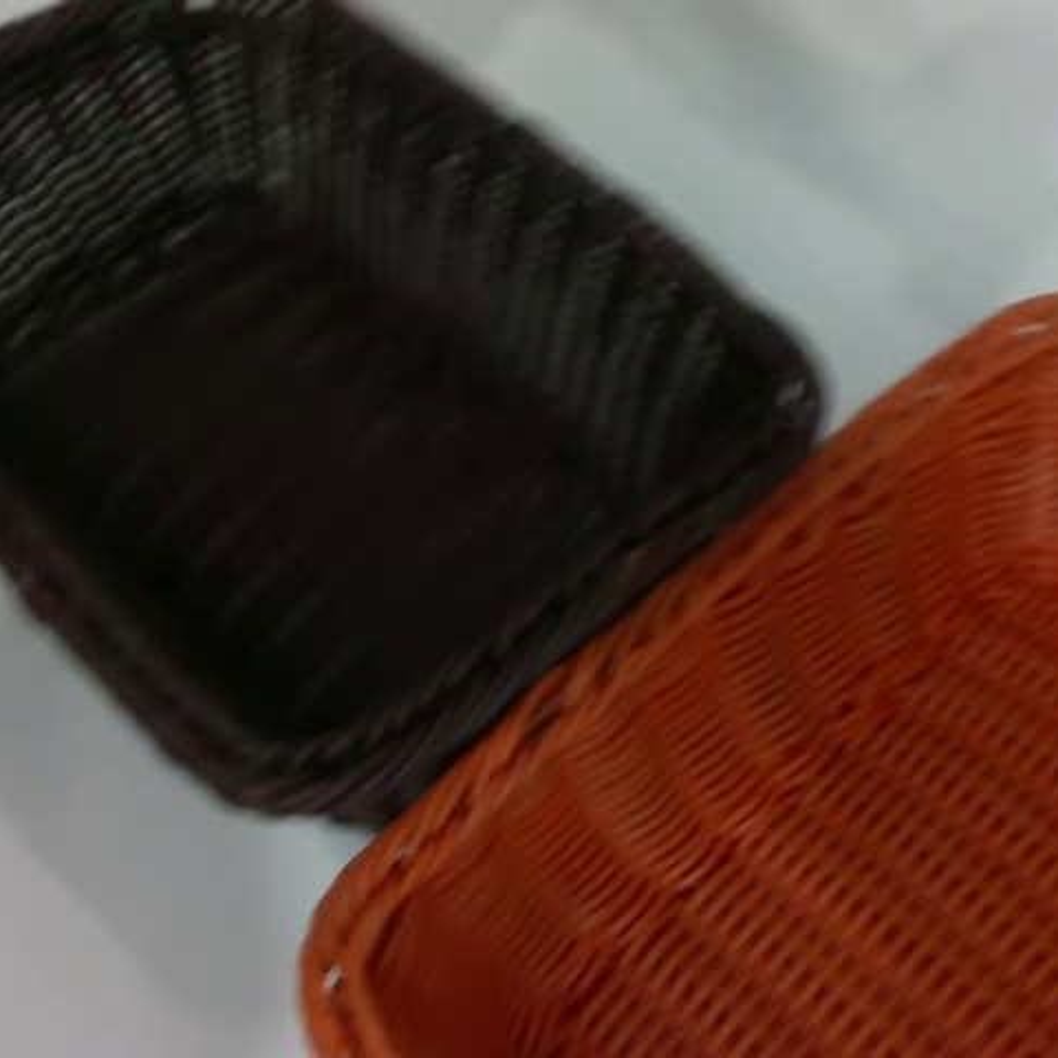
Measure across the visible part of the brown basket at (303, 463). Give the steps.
Actual size ~ 20.1 cm
Edges: (21, 590), (510, 120)
Apparent size = sqrt((510 - 21)**2 + (590 - 120)**2) = 678 px
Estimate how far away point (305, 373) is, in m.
0.48
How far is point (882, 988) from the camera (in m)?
0.35
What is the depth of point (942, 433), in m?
0.37
